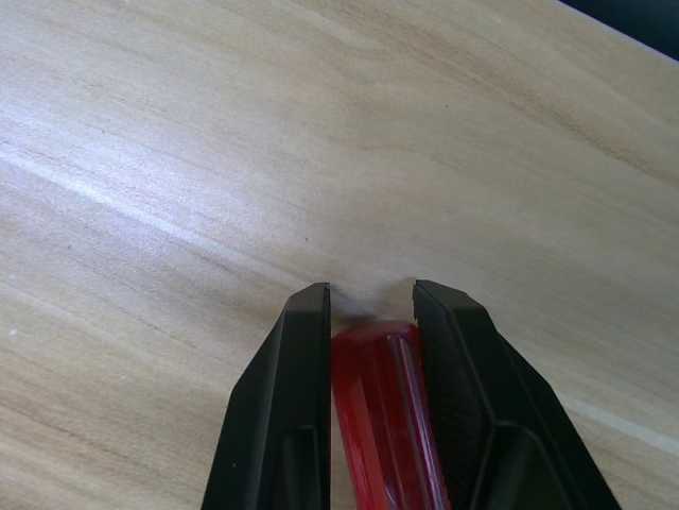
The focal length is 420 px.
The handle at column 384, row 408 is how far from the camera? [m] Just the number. 0.091
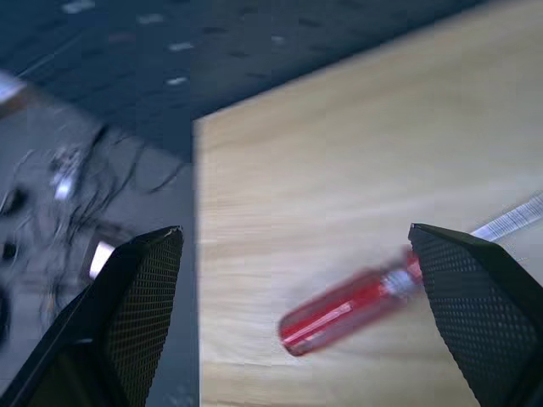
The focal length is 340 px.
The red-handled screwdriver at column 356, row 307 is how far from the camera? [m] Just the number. 0.171
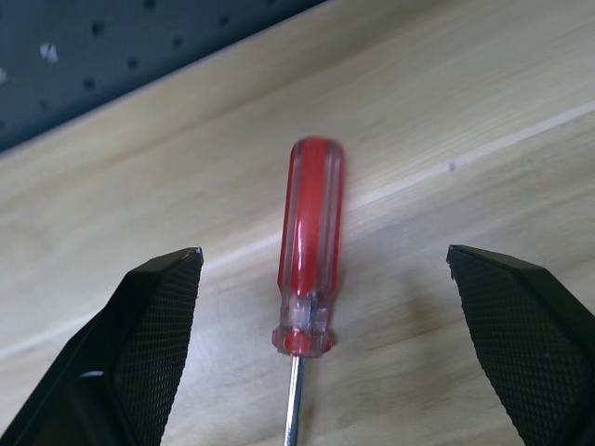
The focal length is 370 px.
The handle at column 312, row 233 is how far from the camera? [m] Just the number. 0.145
